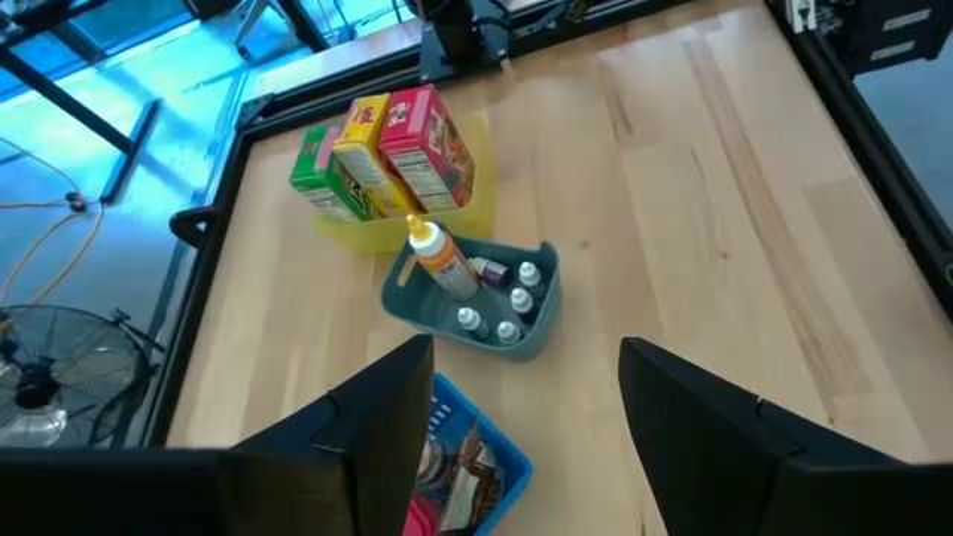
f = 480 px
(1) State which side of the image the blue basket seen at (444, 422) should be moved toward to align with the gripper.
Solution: right
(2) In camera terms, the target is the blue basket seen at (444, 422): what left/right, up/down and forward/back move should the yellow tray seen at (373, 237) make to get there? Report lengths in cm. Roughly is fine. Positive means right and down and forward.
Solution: [+8, +17, -10]
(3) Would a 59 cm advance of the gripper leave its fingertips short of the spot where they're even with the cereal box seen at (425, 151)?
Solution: No.
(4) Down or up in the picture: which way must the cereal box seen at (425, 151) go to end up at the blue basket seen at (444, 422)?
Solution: down
